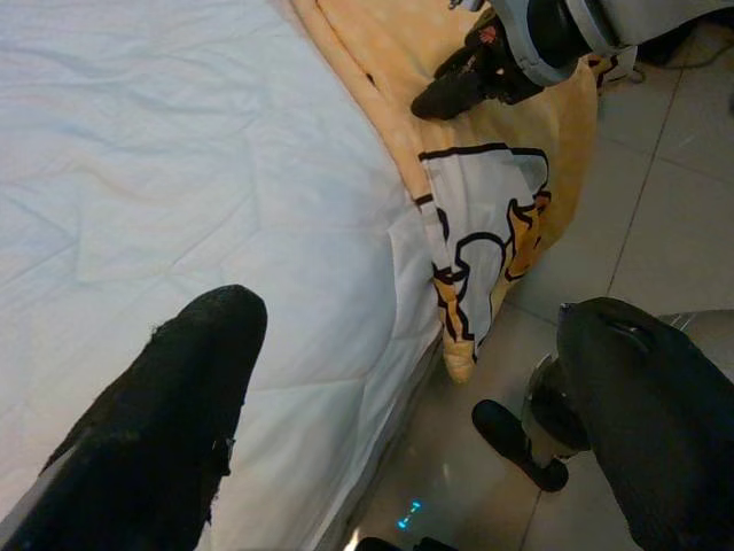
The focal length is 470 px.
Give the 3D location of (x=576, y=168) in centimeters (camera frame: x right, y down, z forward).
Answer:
(24.9, -13.7, 58.0)

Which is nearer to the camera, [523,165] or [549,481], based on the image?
[523,165]

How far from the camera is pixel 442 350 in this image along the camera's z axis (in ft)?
1.48

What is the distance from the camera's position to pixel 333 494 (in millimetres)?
324

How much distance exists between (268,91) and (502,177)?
210 millimetres

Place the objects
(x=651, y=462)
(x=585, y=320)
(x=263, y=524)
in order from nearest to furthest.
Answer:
(x=651, y=462)
(x=585, y=320)
(x=263, y=524)

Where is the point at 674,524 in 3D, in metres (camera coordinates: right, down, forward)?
(0.041, 0.034, 0.065)

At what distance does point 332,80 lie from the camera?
380 mm

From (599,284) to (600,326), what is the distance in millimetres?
970

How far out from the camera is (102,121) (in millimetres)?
367

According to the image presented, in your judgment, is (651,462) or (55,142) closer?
(651,462)

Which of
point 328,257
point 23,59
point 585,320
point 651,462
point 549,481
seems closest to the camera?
point 651,462

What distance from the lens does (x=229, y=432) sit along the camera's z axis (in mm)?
83

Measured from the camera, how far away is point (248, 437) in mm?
285

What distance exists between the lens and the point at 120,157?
1.152 ft

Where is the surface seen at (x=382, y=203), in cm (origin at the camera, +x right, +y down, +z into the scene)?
(0.6, -5.6, 35.4)

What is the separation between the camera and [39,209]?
0.33 metres

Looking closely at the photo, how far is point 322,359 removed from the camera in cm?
31.3

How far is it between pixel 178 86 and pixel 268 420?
10.99 inches

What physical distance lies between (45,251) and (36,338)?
0.06 m

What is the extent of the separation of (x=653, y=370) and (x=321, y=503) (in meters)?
0.29

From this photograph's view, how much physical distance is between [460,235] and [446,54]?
0.15m

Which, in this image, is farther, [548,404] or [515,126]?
[548,404]
